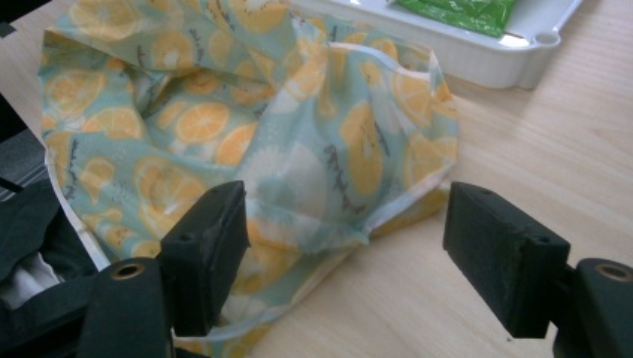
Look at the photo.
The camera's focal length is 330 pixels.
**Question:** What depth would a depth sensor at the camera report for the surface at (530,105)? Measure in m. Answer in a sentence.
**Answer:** The distance from the camera to the surface at (530,105) is 0.229 meters.

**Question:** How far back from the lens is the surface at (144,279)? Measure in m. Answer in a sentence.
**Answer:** The distance between the camera and the surface at (144,279) comes out to 0.062 meters.

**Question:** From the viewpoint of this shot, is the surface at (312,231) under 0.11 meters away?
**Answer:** No

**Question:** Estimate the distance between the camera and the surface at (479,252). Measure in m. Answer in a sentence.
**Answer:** Seen from the camera, the surface at (479,252) lies at a depth of 0.083 meters.

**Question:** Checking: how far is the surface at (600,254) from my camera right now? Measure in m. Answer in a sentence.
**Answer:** Relative to the camera, the surface at (600,254) sits at a depth of 0.170 meters.

